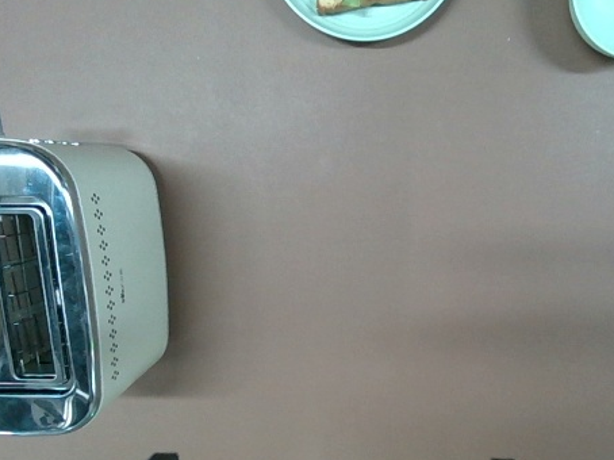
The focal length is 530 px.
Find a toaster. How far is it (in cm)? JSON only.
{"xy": [58, 215], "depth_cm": 41.4}
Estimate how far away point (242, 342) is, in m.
0.620
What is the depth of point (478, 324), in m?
0.609
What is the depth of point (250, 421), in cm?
64.3
